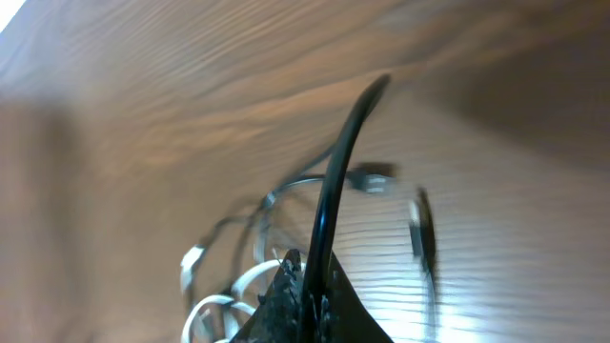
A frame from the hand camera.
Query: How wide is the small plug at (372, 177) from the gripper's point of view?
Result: Approx. 2.0 cm
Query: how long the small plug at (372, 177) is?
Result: Approx. 3.1 cm
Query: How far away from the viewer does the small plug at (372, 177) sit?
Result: Approx. 20.4 cm
